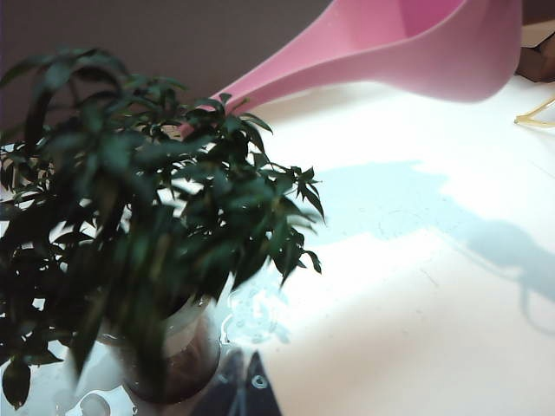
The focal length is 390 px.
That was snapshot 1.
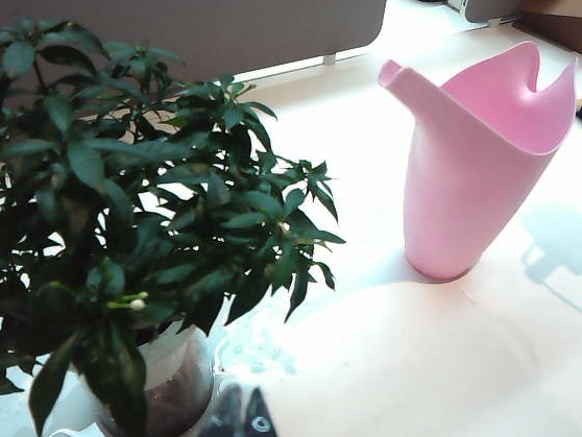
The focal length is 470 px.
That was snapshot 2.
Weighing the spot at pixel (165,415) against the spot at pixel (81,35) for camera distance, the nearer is the spot at pixel (81,35).
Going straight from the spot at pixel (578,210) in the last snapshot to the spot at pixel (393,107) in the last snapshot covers 31.2 cm.
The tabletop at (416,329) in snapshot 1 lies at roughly 46.0 cm from the camera.
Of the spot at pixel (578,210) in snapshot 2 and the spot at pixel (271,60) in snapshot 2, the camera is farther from the spot at pixel (271,60) in snapshot 2.
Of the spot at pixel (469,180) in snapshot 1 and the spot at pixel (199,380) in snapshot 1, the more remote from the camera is the spot at pixel (469,180) in snapshot 1.
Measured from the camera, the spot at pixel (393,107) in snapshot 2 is 77.4 cm away.
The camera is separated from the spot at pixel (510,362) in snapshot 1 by 43.3 cm.
